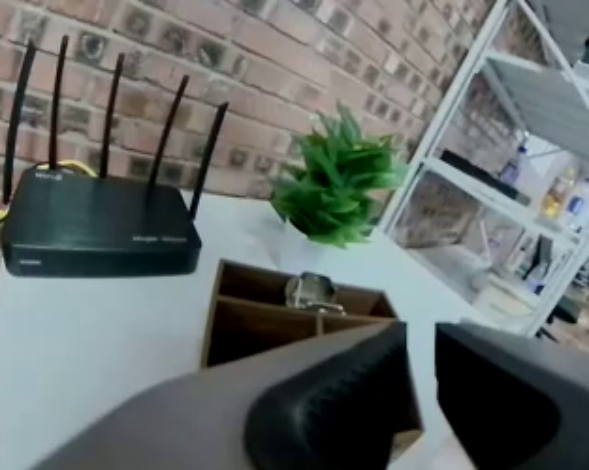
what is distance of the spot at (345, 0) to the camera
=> 0.480 m
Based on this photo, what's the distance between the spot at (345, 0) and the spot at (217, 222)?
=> 0.523 m
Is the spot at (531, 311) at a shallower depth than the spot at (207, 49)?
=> nope
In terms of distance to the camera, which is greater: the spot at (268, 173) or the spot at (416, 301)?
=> the spot at (268, 173)
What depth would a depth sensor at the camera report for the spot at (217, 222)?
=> 0.561 m
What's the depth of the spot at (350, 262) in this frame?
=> 0.609 m
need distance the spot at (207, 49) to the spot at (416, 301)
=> 0.628 m
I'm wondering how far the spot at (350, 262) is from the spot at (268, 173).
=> 0.278 m
